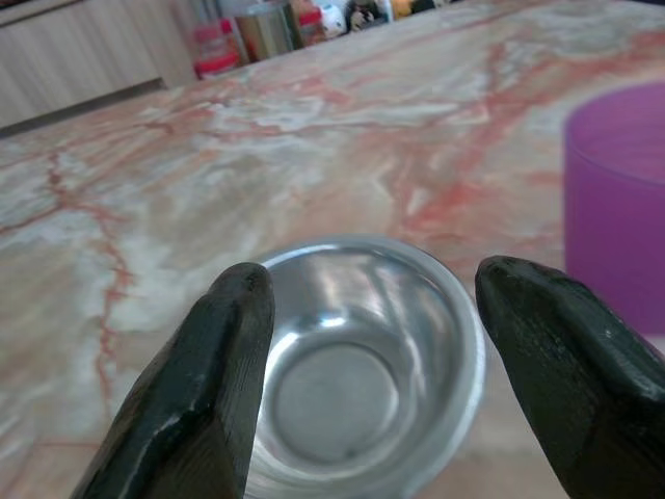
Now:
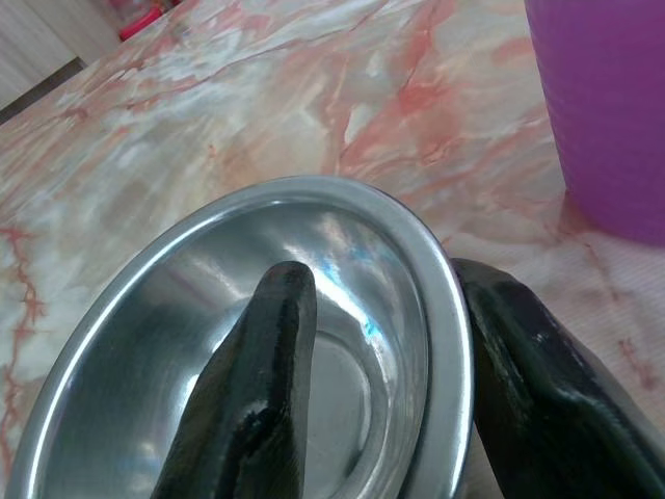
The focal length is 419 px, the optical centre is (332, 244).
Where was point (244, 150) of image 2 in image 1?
[323, 198]
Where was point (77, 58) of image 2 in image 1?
[159, 78]
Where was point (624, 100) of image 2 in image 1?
[606, 236]
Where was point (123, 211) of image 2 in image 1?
[210, 219]
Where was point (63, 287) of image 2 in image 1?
[153, 266]
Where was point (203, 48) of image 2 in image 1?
[287, 105]
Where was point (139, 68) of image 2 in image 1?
[225, 105]
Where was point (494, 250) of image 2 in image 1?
hidden
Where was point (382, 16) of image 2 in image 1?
[445, 125]
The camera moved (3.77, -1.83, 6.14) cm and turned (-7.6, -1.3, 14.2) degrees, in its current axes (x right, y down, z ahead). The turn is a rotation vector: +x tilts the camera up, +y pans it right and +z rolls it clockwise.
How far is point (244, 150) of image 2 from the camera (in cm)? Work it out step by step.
In image 1: (323, 198)
Lens distortion: small
Corrected for the turn = (323, 198) rotated by (7.6, 1.3, -14.2) degrees = (314, 144)
Shift in x = 314 − 244 = 70 px
Pixels from centre = 314 − 332 = -18 px
Depth = (focal length × move right − pixels from centre × move ahead) / shift = (419 × 3.77 − (-18) × 6.14) / 70 = (1579.63 − (-110.52)) / 70 = 1690.15 / 70 = 24.1 cm
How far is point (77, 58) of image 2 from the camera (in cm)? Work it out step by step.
In image 1: (159, 78)
Lens distortion: small
Corrected for the turn = (159, 78) rotated by (7.6, 1.3, -14.2) degrees = (117, 63)
Shift in x = 117 − 77 = 40 px
Pixels from centre = 117 − 332 = -215 px
Depth = (focal length × move right − pixels from centre × move ahead) / shift = (419 × 3.77 − (-215) × 6.14) / 40 = (1579.63 − (-1320.1)) / 40 = 2899.73 / 40 = 72.5 cm
